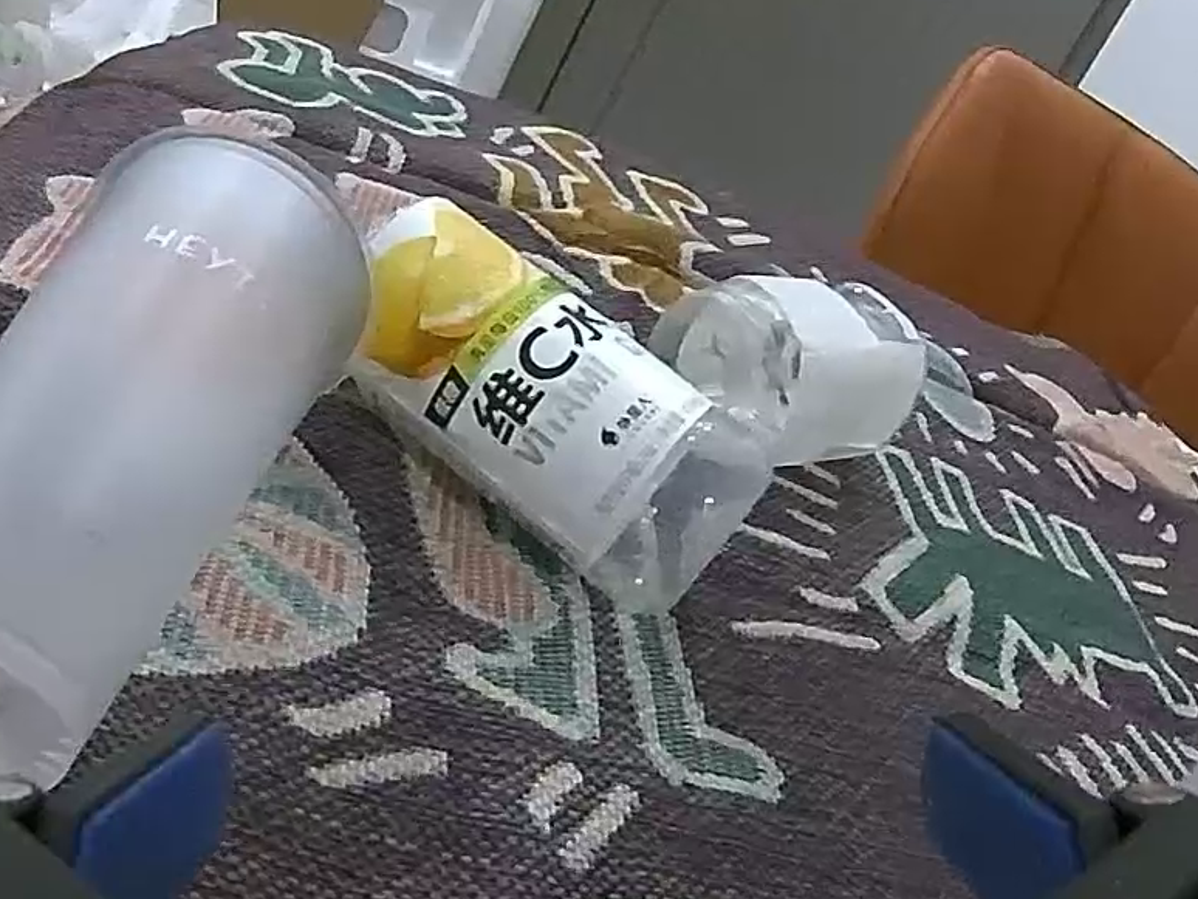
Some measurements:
If only the left half of the picture were kept, would the frosted plastic cup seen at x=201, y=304 be cropped out? No
Swinging the camera left or right would put the frosted plastic cup closer to the centre of view. Which is it? Left
